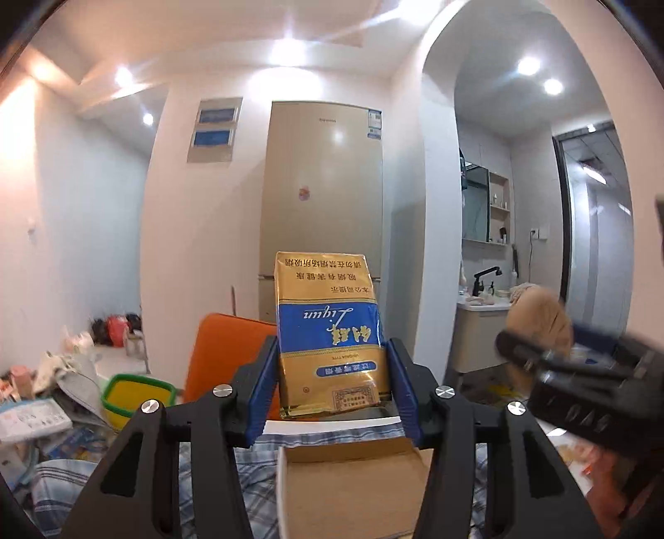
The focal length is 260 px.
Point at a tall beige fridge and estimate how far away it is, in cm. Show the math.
Location: (324, 186)
Edge pixels: (261, 211), (382, 211)
Size in the image = 382 - 261 = 121 px
Real size ≈ 51.7 cm
Depth = focal length × real size / size in the image = 260 × 51.7 / 121 = 111.1 cm
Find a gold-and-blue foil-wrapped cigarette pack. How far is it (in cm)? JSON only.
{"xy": [329, 336], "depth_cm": 10.6}
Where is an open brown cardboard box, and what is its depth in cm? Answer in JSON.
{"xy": [353, 476], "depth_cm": 30.5}
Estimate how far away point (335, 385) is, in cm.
9.4
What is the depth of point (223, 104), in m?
1.346
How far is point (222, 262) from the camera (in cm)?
146.6
